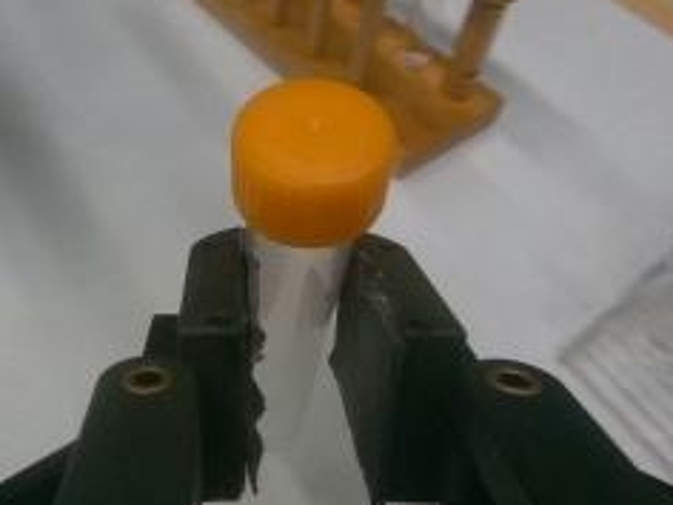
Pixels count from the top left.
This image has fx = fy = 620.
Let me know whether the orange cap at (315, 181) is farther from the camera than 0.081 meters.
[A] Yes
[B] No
[B]
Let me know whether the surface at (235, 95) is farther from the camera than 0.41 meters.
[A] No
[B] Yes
[A]
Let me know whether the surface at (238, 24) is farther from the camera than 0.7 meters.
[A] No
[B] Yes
[A]
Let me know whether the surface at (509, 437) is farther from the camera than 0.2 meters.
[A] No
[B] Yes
[A]
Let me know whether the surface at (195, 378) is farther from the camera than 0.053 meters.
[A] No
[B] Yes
[B]
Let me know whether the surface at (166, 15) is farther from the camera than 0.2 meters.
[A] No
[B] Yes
[B]
